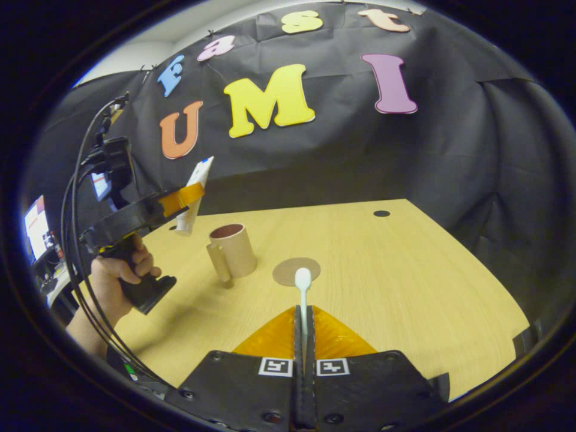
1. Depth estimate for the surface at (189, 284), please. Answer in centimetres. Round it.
Estimated at 35 centimetres.
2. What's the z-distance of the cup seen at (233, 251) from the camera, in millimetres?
That's 337 millimetres.
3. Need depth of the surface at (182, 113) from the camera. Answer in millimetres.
Around 790 millimetres.
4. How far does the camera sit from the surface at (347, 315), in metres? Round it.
Maybe 0.22 metres.
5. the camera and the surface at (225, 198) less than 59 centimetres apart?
No.
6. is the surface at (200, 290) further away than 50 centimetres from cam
No.
